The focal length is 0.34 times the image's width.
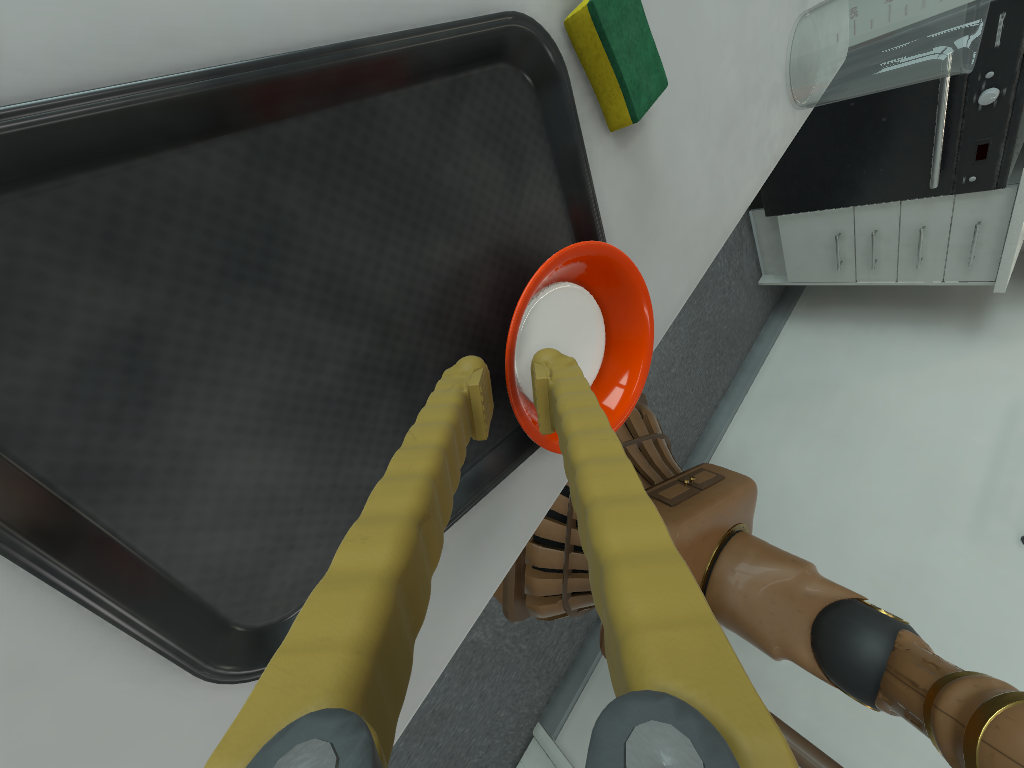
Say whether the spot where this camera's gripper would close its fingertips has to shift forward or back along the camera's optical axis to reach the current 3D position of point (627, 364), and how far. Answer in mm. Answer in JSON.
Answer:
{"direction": "forward", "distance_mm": 95}

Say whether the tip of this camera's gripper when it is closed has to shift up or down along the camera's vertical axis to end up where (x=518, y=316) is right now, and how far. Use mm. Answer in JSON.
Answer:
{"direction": "up", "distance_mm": 43}

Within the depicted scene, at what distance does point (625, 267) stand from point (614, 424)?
0.122 metres

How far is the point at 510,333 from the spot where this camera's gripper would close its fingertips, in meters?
0.032

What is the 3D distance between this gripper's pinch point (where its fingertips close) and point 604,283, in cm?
12.7

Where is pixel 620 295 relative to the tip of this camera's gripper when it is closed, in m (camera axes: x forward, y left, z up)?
(0.075, -0.087, 0.073)

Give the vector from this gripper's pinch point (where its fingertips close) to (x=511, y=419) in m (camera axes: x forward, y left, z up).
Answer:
(0.072, 0.000, -0.026)

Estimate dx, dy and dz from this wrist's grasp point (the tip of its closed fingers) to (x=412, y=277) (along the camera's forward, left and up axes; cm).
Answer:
(0.1, 6.0, 6.7)

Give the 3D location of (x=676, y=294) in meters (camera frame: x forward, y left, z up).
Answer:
(0.417, -0.177, 0.096)

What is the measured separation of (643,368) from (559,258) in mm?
131

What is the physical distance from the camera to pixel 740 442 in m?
2.062

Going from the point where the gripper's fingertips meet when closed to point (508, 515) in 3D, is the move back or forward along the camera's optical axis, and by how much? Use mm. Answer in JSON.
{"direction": "forward", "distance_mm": 95}

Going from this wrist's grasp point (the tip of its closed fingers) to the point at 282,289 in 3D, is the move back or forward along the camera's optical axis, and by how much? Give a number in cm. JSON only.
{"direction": "back", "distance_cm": 3.8}

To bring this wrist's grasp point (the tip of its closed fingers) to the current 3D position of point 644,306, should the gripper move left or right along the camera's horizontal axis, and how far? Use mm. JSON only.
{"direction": "right", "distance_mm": 106}

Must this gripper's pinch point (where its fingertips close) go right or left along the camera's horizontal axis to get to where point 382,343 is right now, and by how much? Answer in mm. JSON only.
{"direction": "left", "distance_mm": 77}

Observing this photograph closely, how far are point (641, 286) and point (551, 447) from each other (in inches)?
5.63

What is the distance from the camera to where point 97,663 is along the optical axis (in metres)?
0.183

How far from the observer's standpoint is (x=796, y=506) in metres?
1.747

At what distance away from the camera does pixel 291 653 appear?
0.069 meters

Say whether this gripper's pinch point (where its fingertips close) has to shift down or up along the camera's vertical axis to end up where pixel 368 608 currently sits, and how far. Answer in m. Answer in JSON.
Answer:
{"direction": "down", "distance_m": 0.043}
